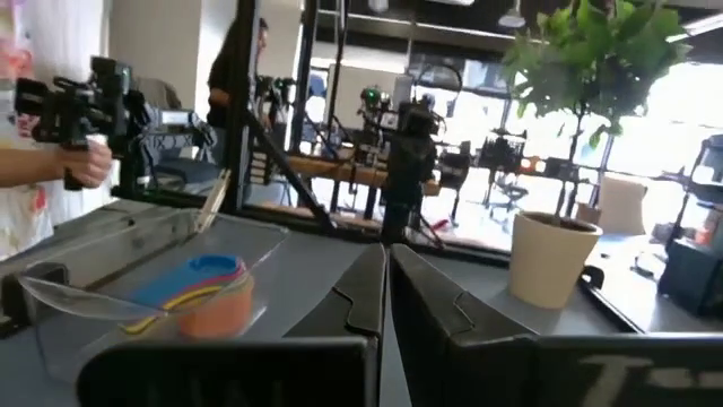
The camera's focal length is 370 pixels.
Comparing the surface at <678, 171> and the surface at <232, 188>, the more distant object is the surface at <678, 171>.
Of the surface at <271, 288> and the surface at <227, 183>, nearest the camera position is the surface at <271, 288>.
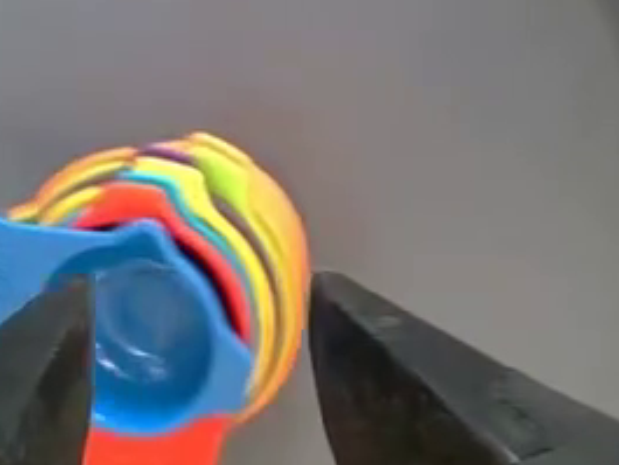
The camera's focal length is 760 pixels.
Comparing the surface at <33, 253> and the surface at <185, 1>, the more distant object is the surface at <185, 1>.
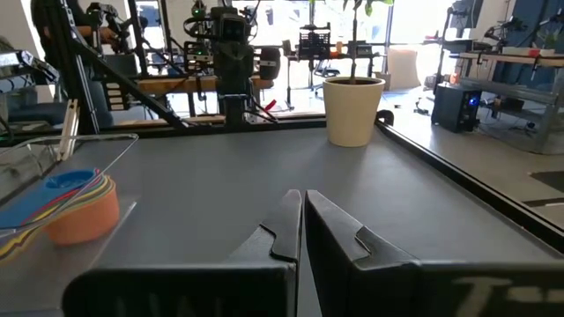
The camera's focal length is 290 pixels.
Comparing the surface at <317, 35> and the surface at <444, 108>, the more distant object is the surface at <444, 108>.
